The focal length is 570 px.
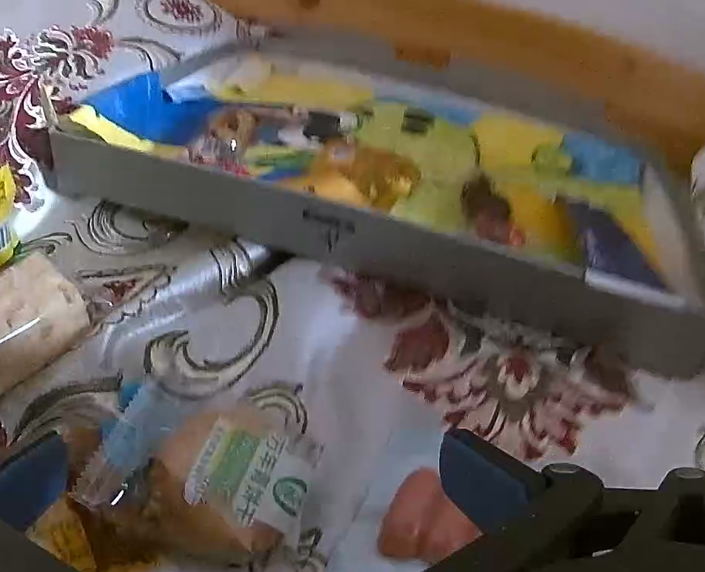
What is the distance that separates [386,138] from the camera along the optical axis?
394 millimetres

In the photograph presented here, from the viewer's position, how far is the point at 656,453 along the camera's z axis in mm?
191

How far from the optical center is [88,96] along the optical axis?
0.332 meters

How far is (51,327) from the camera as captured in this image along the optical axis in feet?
0.661

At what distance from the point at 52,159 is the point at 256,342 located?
0.628 ft

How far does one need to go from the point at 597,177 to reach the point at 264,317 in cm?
29.0

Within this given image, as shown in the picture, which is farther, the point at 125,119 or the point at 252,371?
the point at 125,119

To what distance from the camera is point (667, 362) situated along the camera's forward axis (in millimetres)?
224

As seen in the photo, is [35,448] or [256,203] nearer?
[35,448]

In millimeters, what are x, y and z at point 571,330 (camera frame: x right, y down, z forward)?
(94, 18, 233)

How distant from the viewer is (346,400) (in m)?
0.218

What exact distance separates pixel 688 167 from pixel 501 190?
216 millimetres

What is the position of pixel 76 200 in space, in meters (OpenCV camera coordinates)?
(-0.163, -0.052, 0.314)

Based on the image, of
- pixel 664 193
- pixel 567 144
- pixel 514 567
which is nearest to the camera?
pixel 514 567

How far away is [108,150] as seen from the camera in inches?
10.39

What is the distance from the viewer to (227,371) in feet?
0.700

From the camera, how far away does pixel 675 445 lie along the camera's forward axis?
0.192 m

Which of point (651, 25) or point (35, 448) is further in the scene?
point (651, 25)

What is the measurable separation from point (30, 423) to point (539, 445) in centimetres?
19.2

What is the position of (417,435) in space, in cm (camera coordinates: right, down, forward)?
(2.5, 5.5, 21.0)

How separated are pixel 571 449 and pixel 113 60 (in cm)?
36.5

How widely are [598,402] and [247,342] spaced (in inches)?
5.61

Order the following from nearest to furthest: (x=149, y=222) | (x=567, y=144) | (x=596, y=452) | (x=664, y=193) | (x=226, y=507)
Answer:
(x=226, y=507) < (x=596, y=452) < (x=149, y=222) < (x=664, y=193) < (x=567, y=144)
